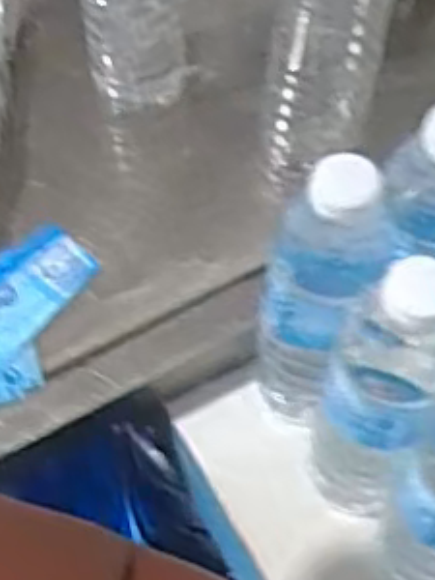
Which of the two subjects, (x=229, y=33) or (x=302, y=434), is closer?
(x=302, y=434)

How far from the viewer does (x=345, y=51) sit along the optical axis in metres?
0.678

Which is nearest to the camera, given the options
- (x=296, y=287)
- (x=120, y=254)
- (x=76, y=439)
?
(x=296, y=287)

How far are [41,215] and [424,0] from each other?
0.323 m

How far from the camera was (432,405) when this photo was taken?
505 millimetres

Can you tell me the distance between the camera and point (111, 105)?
0.723 metres

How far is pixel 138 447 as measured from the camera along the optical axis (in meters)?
0.634

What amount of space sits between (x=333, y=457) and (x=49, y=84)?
0.321 m

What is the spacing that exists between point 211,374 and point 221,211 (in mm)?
106

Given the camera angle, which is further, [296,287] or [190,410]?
[190,410]

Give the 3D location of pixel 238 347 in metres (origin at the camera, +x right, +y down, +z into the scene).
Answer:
(0.012, 0.035, 0.658)

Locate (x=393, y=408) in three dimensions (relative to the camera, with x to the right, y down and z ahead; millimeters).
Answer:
(82, 56, 519)

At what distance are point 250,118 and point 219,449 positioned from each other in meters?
0.215

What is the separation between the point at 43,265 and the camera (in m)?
0.665

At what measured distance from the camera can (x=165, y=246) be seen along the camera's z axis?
27.12 inches

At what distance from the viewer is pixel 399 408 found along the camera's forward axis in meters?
0.516

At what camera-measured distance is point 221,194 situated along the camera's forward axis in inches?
27.85

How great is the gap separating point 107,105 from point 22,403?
222mm

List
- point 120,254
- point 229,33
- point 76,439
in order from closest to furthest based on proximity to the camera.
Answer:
point 76,439 < point 120,254 < point 229,33

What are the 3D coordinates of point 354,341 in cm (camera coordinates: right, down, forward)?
(6.6, 2.5, 53.6)

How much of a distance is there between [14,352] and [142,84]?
0.645 ft

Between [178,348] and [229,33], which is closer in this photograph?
[178,348]

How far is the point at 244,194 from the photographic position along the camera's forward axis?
0.702 m
